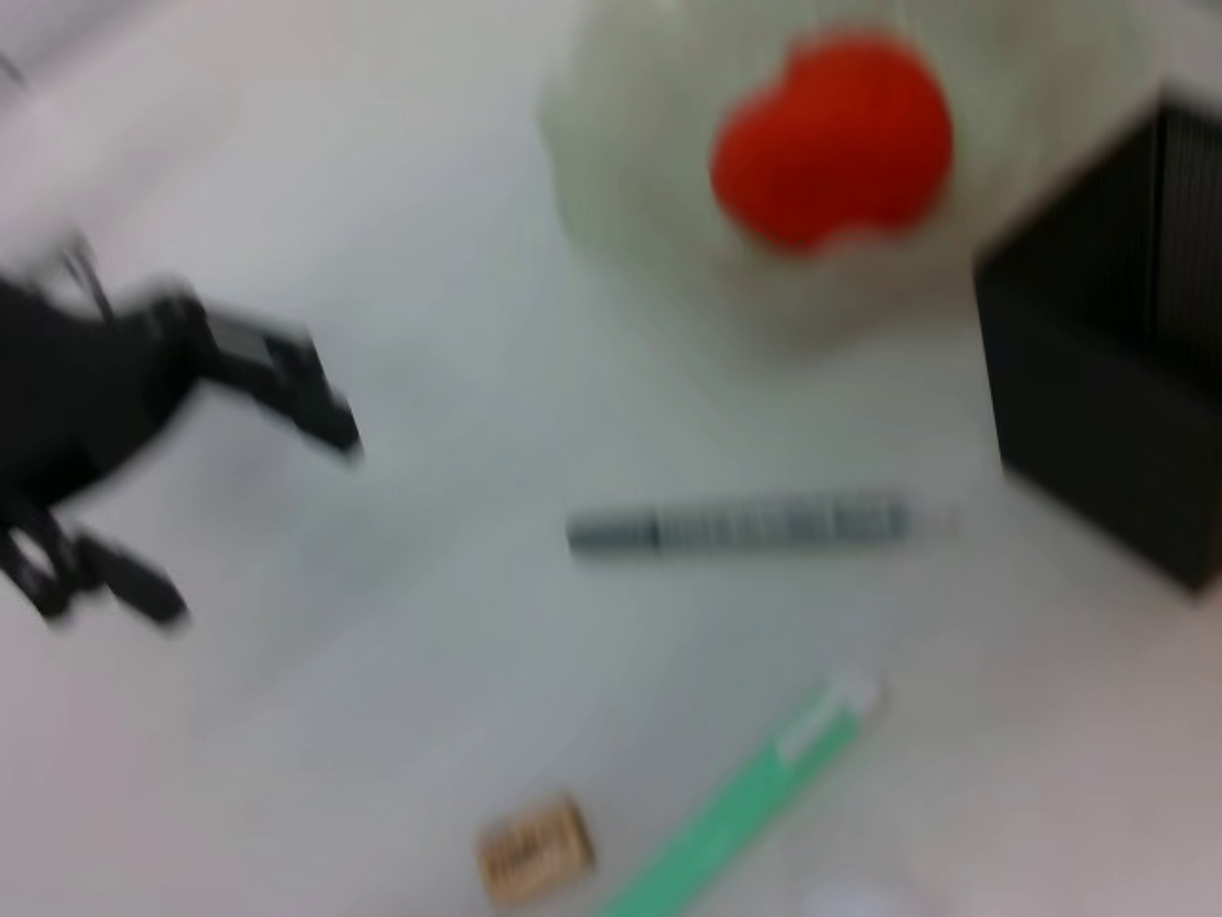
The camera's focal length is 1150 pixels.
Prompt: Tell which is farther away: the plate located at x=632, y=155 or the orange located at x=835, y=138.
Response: the plate

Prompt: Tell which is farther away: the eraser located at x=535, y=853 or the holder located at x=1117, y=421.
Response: the eraser

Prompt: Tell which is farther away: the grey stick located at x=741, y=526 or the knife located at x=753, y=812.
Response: the grey stick

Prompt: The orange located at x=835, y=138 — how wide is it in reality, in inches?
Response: approximately 3.3 inches

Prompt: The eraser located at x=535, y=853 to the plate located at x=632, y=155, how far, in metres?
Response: approximately 0.274 metres

